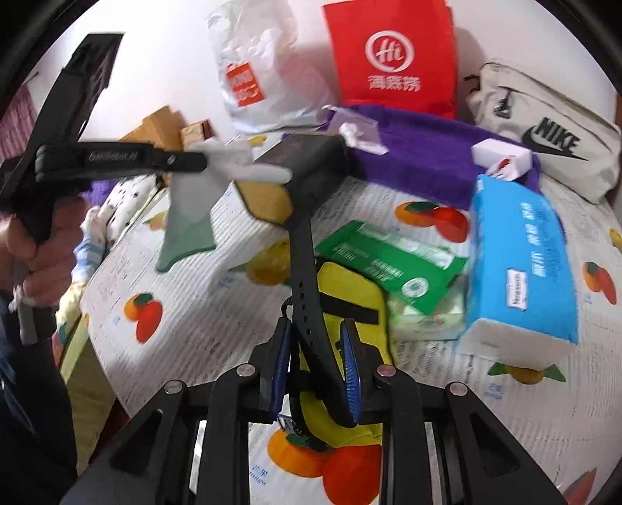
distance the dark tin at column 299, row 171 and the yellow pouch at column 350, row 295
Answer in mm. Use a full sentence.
A straight line from the dark tin at column 299, row 171 to the yellow pouch at column 350, row 295 would be 133 mm long.

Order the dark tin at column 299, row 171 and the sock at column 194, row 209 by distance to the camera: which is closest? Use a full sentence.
For the dark tin at column 299, row 171 versus the sock at column 194, row 209, closer to the camera is the sock.

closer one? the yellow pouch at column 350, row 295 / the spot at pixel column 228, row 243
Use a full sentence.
Comparing the yellow pouch at column 350, row 295 with the spot at pixel column 228, row 243, the nearer to the camera is the yellow pouch at column 350, row 295.

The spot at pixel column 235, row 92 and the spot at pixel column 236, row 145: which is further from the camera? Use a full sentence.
Between the spot at pixel column 236, row 145 and the spot at pixel column 235, row 92, the one that lies farther from the camera is the spot at pixel column 235, row 92.

